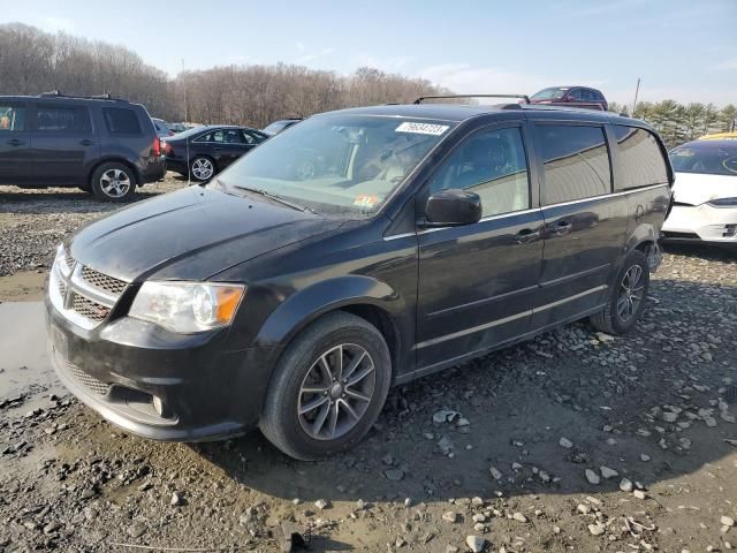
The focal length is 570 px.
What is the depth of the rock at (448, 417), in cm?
344.9
